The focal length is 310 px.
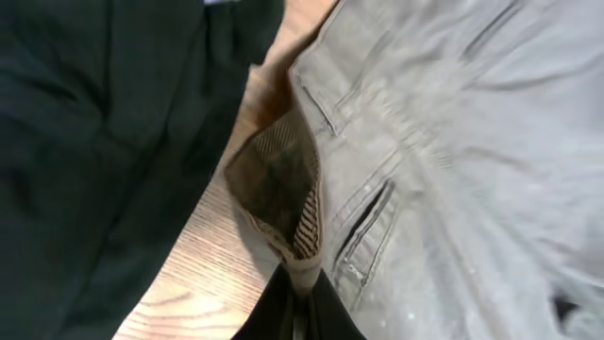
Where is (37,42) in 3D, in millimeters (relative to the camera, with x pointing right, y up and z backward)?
(-128, 62, -146)

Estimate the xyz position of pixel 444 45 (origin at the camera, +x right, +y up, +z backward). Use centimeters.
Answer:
(9.8, 8.7, -21.1)

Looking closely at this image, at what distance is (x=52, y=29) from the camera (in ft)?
0.479

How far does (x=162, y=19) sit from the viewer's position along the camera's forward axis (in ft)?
0.489

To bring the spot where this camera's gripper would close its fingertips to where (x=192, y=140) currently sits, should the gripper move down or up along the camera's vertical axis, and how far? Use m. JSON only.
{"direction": "up", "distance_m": 0.052}

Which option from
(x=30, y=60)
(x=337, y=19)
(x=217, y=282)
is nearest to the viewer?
(x=30, y=60)

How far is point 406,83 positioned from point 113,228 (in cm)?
21.6

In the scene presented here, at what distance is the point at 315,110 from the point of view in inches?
8.02

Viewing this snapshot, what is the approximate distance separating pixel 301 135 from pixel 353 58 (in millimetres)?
62

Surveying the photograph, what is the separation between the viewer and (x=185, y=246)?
218 millimetres

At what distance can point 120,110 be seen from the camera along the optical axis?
166 millimetres

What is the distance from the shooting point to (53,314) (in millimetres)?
193

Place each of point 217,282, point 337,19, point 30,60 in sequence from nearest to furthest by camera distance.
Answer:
point 30,60
point 337,19
point 217,282

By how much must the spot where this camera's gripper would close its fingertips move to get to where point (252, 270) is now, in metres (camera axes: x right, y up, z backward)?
(-0.038, -0.042, -0.138)

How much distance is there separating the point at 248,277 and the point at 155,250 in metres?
0.070

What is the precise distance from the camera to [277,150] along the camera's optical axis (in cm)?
20.4

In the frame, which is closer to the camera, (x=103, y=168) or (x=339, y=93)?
(x=103, y=168)

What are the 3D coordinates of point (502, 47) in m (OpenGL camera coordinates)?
(0.146, 0.091, -0.223)

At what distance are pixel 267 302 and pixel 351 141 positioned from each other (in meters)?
0.163

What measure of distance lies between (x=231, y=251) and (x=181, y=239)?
36 millimetres

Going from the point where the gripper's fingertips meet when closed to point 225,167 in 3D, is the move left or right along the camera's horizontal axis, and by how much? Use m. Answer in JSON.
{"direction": "left", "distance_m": 0.052}

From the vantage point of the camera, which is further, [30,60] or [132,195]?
[132,195]

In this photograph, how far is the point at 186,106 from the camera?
172 millimetres

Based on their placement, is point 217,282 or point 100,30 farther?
point 217,282

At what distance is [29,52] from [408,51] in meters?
0.214

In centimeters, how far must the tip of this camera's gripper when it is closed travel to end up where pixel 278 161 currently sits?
11.7

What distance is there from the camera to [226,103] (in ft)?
0.625
